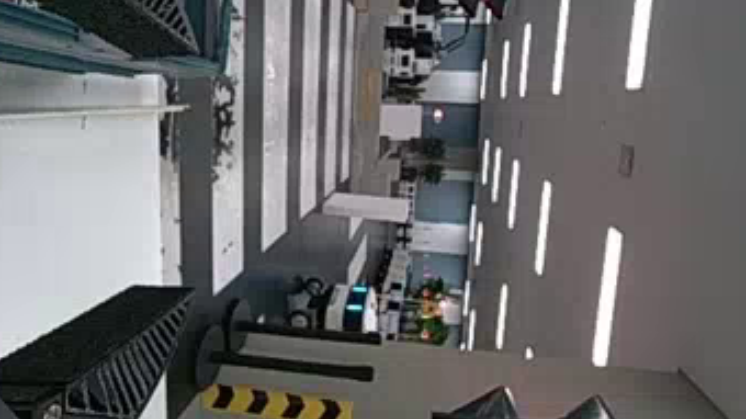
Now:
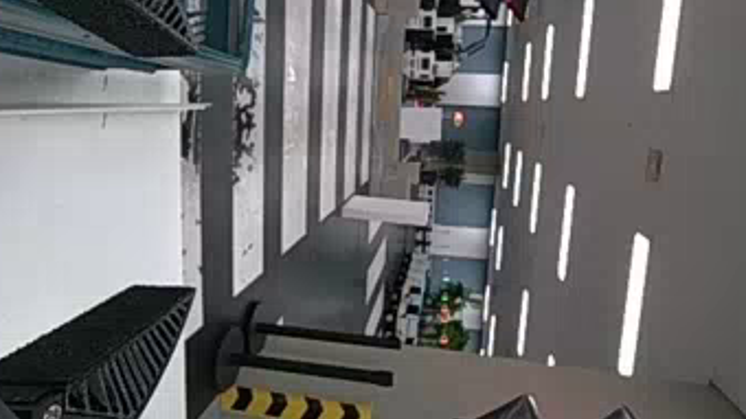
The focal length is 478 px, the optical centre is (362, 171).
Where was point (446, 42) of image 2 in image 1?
[426, 40]
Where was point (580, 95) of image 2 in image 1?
[556, 92]
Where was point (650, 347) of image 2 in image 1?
[623, 338]
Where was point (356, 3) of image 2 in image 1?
[336, 0]
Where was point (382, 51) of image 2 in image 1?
[362, 49]
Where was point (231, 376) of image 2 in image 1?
[212, 374]
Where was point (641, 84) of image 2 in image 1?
[614, 82]
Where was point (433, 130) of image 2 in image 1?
[413, 127]
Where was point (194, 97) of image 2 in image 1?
[172, 97]
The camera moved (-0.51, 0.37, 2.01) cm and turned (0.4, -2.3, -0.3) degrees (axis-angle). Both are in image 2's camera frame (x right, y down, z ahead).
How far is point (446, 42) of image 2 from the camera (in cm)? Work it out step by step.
Same point in image 1: (426, 40)
Lens distortion: small
Corrected for the turn = (426, 40) rotated by (-0.4, 2.3, 0.3) degrees = (446, 43)
Shift in y = 43 - 42 = 1 px, too small to triangulate
Depth by eye ~ 935.7 cm
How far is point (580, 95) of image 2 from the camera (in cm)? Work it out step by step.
Same point in image 1: (556, 92)
Lens distortion: small
Corrected for the turn = (556, 92) rotated by (-0.4, 2.3, 0.3) degrees = (579, 95)
Shift in x = 579 - 580 = -1 px, too small to triangulate
Depth by eye ~ 609.2 cm
